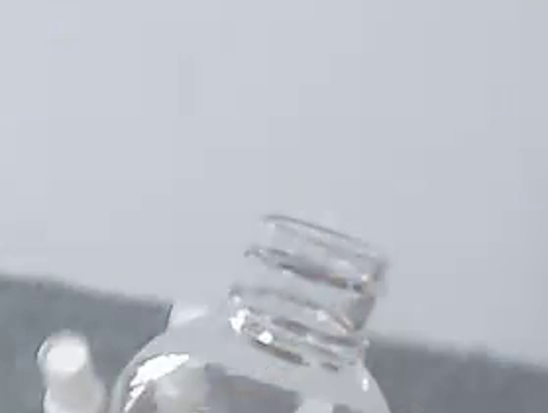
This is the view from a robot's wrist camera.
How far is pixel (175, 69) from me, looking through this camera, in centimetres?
54.8

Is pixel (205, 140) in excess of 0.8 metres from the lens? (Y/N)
N

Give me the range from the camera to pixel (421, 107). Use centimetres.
50.6

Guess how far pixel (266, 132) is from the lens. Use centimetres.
54.5

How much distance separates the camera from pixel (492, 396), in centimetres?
49.9

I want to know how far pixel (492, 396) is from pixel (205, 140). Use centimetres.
23.3

